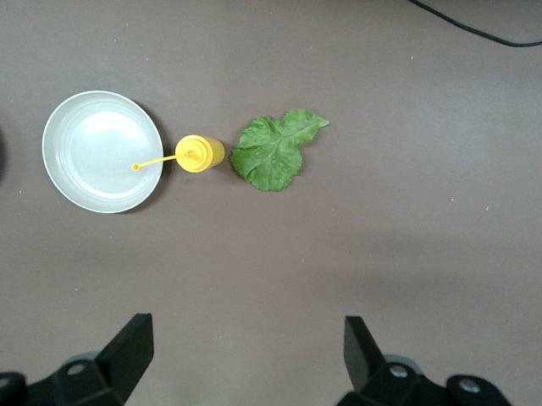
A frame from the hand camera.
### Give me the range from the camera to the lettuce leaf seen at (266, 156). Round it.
0.54 meters.

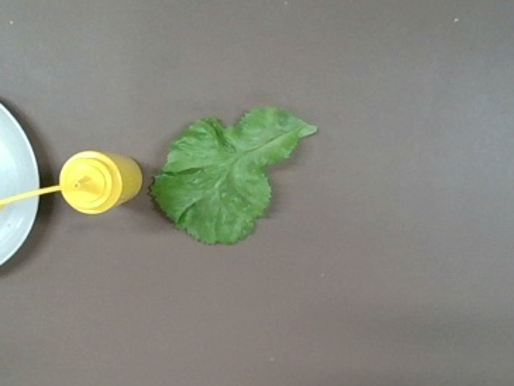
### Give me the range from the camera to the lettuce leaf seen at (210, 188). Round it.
0.54 meters.

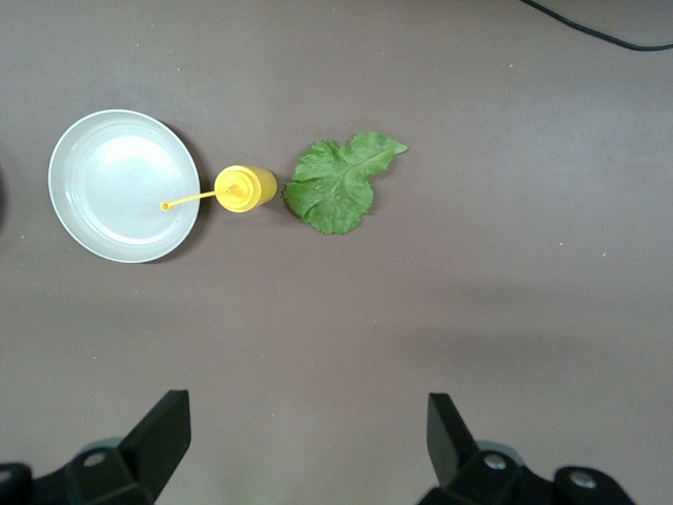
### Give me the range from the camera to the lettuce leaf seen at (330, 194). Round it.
0.54 meters.

